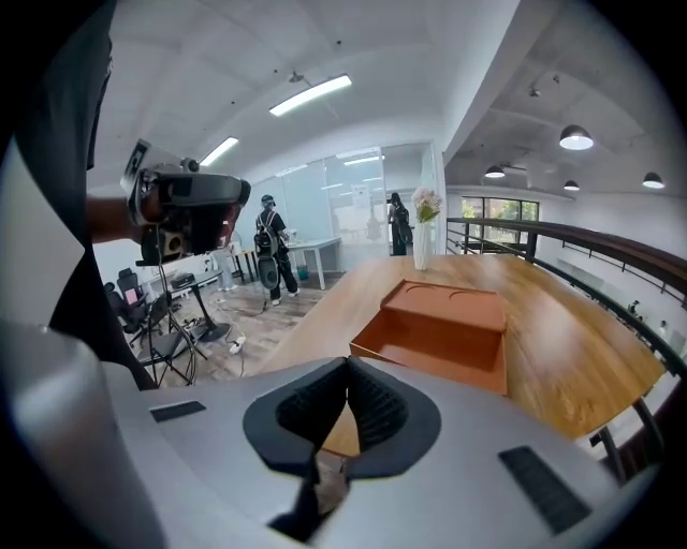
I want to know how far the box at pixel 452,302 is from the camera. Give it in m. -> 0.30 m.
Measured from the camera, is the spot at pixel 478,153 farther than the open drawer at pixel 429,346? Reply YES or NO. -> YES.
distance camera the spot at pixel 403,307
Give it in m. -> 0.32 m.
